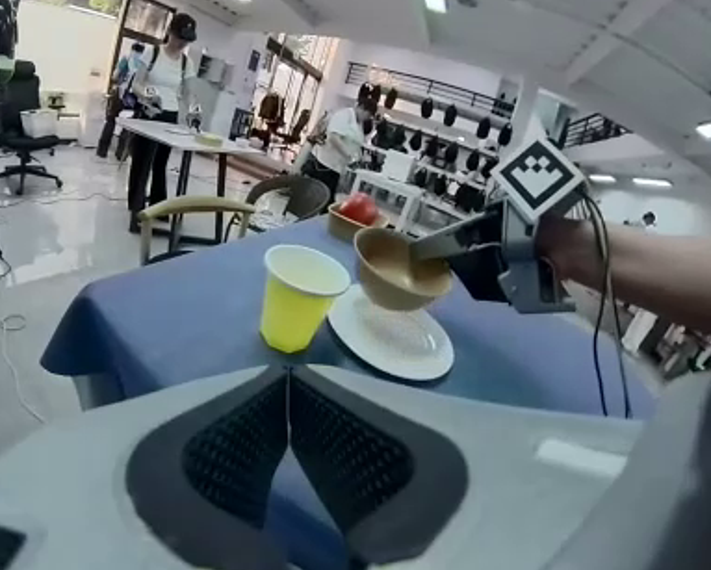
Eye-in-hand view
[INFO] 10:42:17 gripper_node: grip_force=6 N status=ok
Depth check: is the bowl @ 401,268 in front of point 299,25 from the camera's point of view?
yes
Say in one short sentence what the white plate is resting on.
The white plate is on the table covered with a blue cloth.
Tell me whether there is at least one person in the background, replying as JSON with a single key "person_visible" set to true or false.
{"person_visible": true}
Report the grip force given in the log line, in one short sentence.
The logged grip force is 6 N.
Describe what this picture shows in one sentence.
A gripper holds a brown bowl over a white plate on a table with a blue cloth, beside a yellow cup, while people stand near other tables in a bright room behind.
